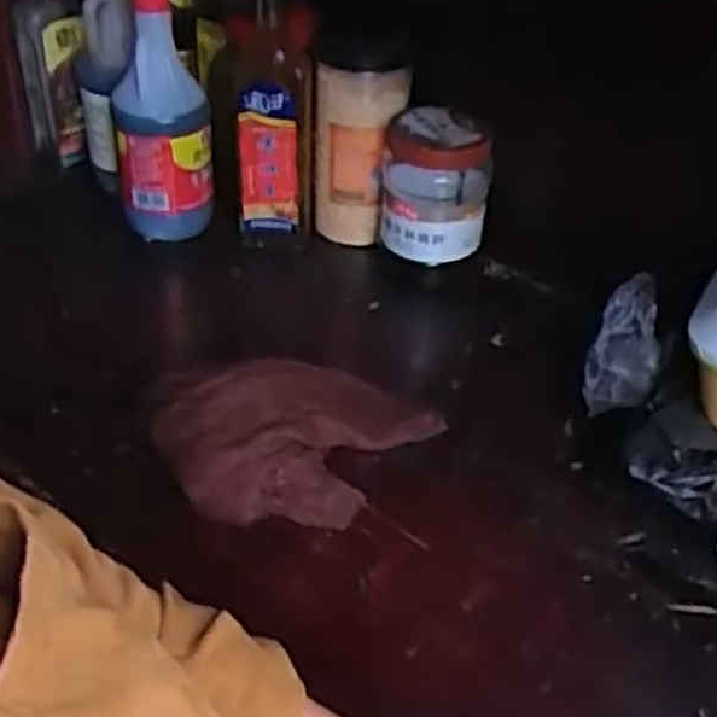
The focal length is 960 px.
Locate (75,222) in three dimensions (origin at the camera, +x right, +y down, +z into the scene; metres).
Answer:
(-0.299, -0.141, 1.029)

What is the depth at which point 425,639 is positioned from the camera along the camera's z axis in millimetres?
572

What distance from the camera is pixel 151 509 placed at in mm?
643

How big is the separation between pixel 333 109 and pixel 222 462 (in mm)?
388

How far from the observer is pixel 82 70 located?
0.976 metres

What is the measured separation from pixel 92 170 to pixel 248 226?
0.204 m

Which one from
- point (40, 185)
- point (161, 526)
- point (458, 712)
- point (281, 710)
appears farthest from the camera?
point (40, 185)

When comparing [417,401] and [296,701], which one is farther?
[417,401]

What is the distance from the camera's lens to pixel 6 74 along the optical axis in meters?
1.026

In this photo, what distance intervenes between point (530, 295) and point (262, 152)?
27.9cm

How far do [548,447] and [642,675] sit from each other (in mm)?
212

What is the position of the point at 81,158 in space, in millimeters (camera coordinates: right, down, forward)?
(-298, -212, 1054)

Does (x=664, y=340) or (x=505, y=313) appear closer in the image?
(x=664, y=340)

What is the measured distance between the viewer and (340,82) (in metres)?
0.862

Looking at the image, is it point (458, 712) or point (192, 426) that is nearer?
point (458, 712)

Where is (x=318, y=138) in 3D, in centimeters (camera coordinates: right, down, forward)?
(-3.7, -19.9, 90.6)

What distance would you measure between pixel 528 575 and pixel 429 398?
19.6 cm

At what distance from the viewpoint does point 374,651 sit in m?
0.566

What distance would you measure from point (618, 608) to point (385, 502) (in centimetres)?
17.1

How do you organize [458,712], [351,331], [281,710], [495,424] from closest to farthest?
[281,710] < [458,712] < [495,424] < [351,331]

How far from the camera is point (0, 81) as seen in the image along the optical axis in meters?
1.037

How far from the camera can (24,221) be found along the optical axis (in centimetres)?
104.3

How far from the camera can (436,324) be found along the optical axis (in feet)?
2.883
